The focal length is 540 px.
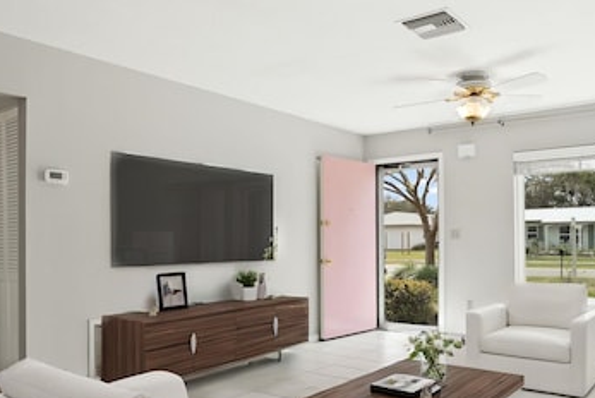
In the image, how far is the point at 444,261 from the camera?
609 cm

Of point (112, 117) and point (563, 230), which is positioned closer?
point (112, 117)

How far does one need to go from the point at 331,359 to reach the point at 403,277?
2.31 m

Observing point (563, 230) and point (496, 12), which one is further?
point (563, 230)

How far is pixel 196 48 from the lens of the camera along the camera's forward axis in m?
4.12

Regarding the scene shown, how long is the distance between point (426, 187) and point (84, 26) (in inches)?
176

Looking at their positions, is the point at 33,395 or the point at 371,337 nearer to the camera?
the point at 33,395

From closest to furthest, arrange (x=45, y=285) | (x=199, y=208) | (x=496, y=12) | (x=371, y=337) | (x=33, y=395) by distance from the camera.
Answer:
1. (x=33, y=395)
2. (x=496, y=12)
3. (x=45, y=285)
4. (x=199, y=208)
5. (x=371, y=337)

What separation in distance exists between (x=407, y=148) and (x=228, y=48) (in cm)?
313

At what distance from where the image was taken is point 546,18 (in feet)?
10.5

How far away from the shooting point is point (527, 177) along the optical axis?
5612 millimetres

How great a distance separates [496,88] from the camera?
4516 mm

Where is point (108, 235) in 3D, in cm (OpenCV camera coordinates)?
(-142, 30, 445)

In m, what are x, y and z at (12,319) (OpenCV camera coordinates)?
(-2.02, 0.89, 4.23)

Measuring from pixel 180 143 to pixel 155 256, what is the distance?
1.03m

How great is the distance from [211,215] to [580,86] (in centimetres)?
352

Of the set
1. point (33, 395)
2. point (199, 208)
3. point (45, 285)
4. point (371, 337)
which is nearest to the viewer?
point (33, 395)

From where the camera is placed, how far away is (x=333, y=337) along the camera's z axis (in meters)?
6.08

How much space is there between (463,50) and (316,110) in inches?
87.6

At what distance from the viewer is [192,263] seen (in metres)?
4.96

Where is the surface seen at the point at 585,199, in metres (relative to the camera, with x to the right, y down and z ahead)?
(3.02, 0.00, 5.21)

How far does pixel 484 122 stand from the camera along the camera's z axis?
5892 millimetres

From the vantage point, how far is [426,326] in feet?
21.6
